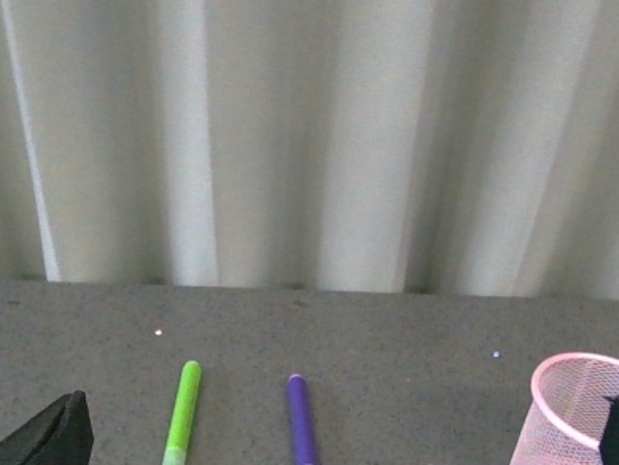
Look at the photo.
**In this photo, does the spot at 594,37 lie less than 0.23 m from the point the shot was taken from? True or false?**
False

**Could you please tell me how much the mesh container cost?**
Sorry, I can't tell its price from a photo.

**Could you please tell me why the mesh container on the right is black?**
It's actually pink, not black.

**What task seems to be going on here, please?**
It looks like the gripper may be about to put the pens or markers into the mesh holder.

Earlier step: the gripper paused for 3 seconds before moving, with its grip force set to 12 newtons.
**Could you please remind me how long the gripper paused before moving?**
It paused for 3 seconds.

